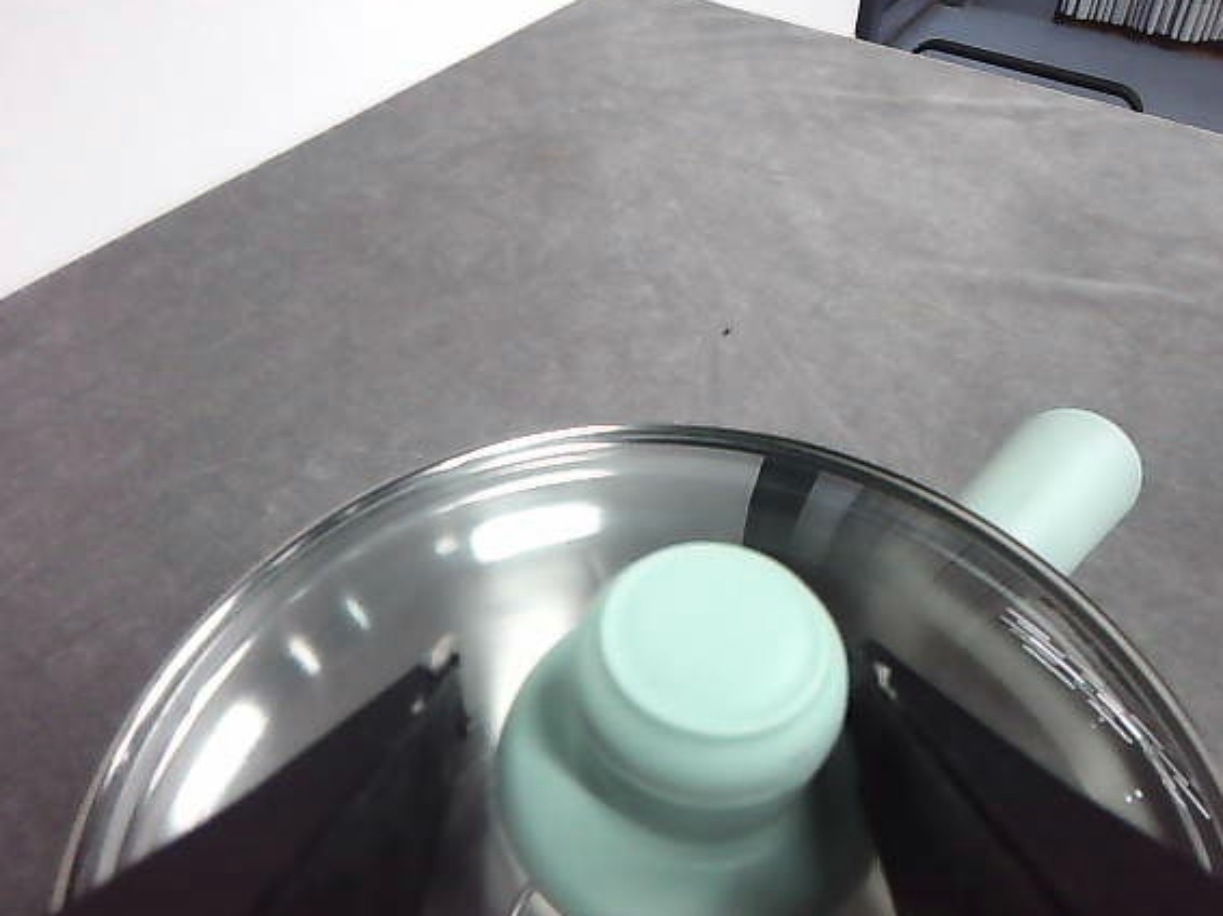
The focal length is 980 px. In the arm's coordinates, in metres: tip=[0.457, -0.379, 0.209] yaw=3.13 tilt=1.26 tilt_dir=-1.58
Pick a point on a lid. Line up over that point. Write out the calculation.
Lid: pixel (482, 549)
Where the gripper would land: (663, 677)
Offset right in the image ≈ -0.034 m
Offset up in the image ≈ 0.054 m
Image right, in the arm's axes = (cos(yaw), sin(yaw)) = (cos(3.13), sin(3.13)) = (-1.000, 0.012)
Image up, in the arm's axes = (-sin(yaw), cos(yaw)) = (-0.012, -1.000)
Move = offset right * image right + offset up * image up = -0.034 * (-1.000, 0.012) + 0.054 * (-0.012, -1.000) = (0.033, -0.054) m
New position = tip + move = (0.457, -0.379) + (0.033, -0.054) = (0.490, -0.433) m
Length of the move = sqrt(0.033^2 + (-0.054)^2) = 0.063 m
Lined up before moving (within 0.02 m)? 0.063 >= 0.02, so no
